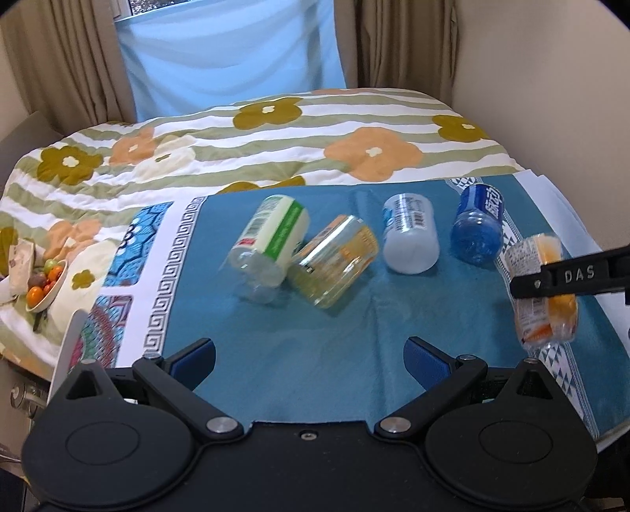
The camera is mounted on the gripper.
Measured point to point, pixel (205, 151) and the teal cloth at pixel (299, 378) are 33.6 inches apart.
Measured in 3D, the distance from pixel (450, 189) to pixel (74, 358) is 22.6 inches.
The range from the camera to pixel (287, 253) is 11.5 inches.
